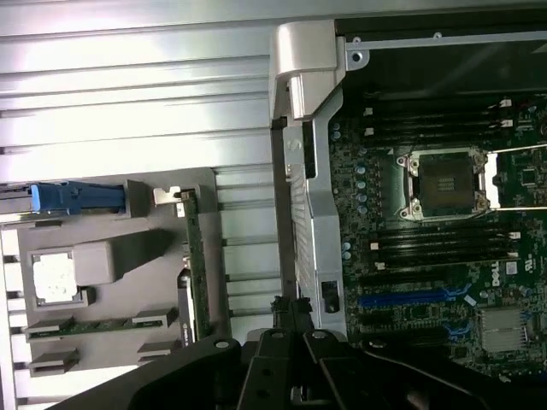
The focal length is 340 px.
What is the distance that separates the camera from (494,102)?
0.351 metres

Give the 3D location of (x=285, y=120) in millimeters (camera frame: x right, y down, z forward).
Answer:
(12, -85, 320)

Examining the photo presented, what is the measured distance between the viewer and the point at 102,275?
228 mm

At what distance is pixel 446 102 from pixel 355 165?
11.6 cm

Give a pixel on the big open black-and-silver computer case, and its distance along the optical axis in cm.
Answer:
(310, 51), 20.2 cm

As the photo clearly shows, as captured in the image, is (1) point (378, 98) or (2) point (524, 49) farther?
(1) point (378, 98)

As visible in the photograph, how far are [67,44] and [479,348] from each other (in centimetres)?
56.2

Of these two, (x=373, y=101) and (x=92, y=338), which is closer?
(x=373, y=101)

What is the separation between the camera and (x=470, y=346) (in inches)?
14.26

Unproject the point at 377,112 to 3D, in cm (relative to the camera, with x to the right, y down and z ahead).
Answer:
(10.8, -10.0, 34.6)

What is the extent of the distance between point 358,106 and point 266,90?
10.2cm

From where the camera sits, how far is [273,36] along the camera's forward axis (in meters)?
0.213

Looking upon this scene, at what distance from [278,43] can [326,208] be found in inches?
4.20

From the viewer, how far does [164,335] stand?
1.229 ft

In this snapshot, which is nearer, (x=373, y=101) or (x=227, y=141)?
(x=373, y=101)

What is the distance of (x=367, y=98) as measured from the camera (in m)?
0.338

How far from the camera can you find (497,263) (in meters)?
0.361

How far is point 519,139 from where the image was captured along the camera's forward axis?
35.8 centimetres
